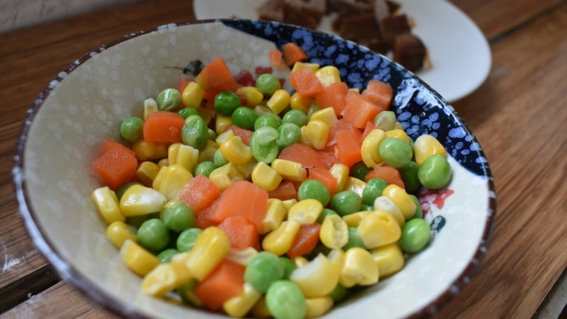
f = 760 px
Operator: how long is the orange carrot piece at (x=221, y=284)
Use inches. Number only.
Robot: 0.4
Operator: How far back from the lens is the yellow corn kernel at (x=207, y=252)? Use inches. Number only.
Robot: 6.0
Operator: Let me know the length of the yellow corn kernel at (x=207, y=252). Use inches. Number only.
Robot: 0.4
